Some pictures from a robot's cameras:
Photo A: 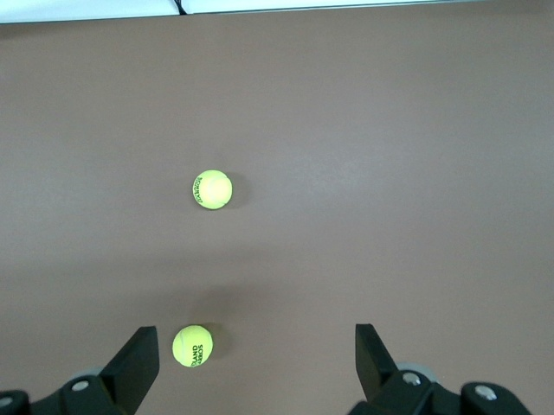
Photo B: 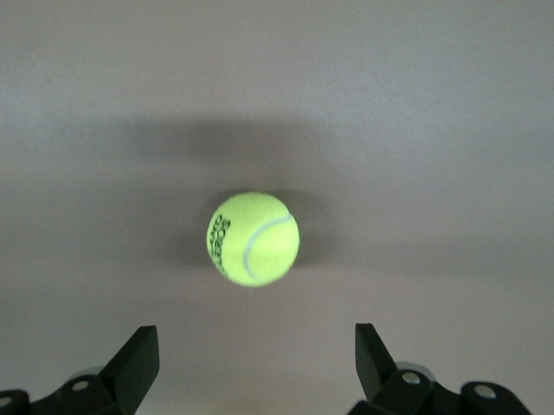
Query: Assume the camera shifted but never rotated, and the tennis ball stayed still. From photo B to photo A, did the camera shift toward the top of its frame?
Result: yes
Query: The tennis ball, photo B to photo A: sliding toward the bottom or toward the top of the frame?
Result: toward the bottom
